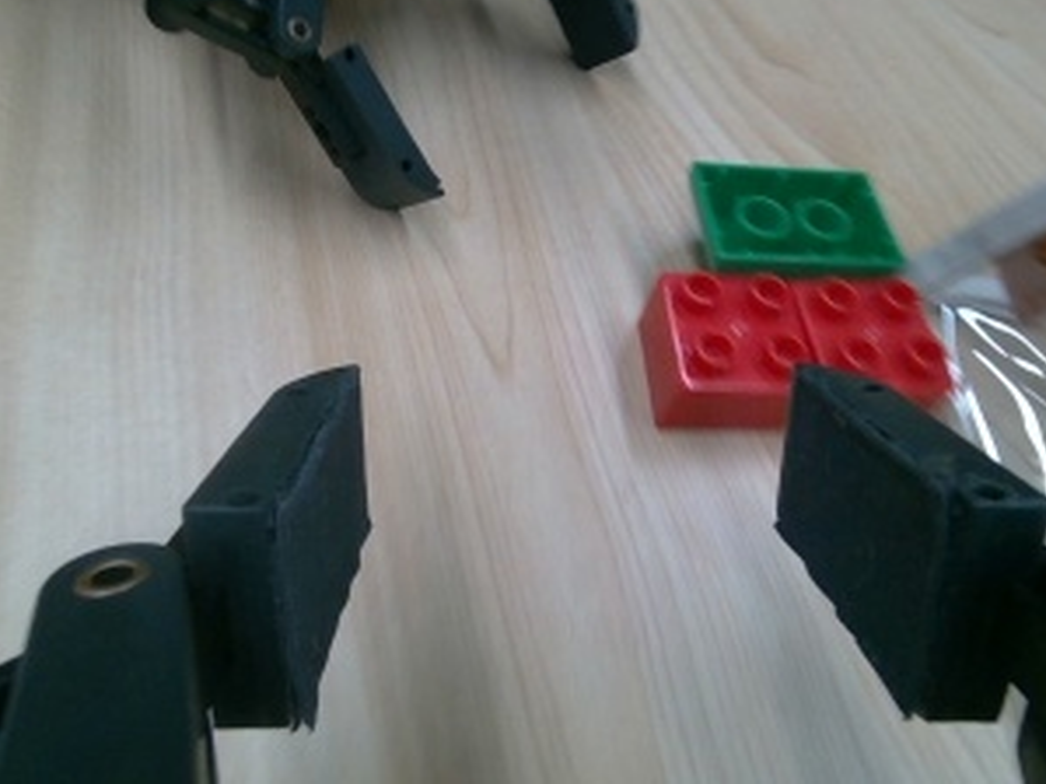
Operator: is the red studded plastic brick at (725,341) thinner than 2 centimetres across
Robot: no
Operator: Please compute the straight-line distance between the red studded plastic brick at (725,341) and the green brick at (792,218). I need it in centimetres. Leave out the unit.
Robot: 5.2
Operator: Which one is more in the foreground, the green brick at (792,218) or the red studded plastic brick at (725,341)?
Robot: red studded plastic brick
